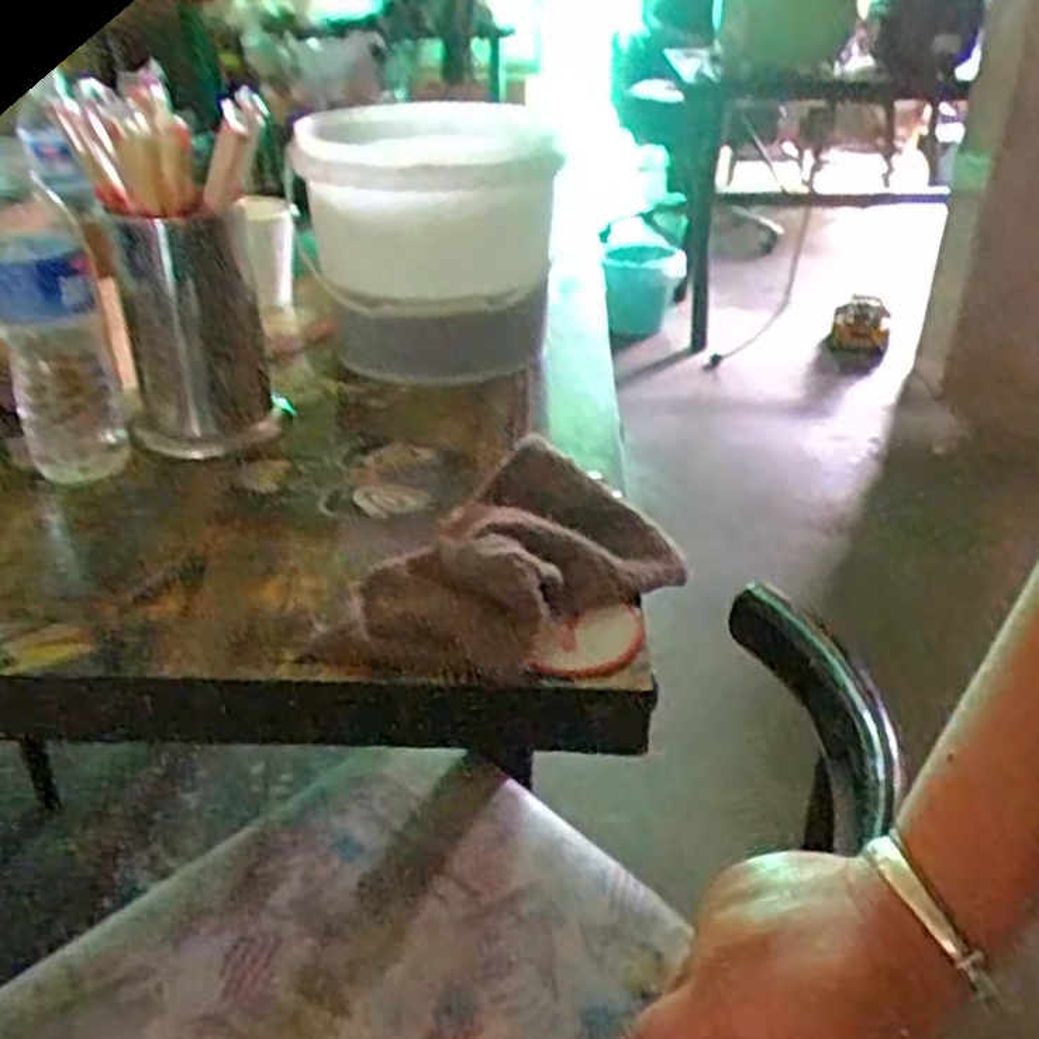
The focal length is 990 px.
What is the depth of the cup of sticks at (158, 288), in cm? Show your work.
Edge pixels: (148, 67), (245, 450)
True span ≈ 28.9 cm
Apparent span = √((245 - 148)² + (450 - 67)²) = 395 px
Depth = focal length × true span / apparent span = 990 × 28.9 / 395 = 72.4 cm
